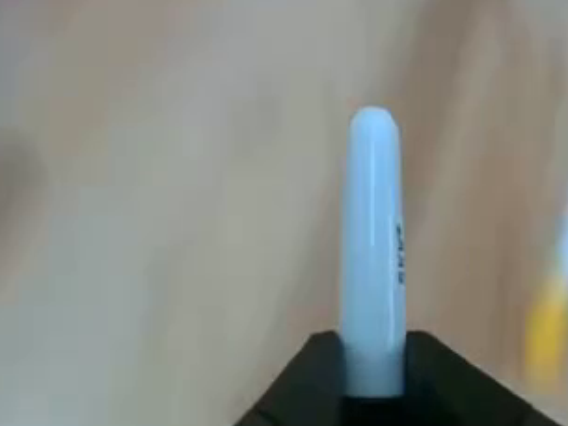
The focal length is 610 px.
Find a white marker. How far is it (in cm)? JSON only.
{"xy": [373, 328], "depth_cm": 10.2}
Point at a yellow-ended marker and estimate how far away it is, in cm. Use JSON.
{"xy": [550, 317], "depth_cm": 22.5}
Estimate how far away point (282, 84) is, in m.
0.25
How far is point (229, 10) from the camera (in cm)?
26.2
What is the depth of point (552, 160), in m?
0.26
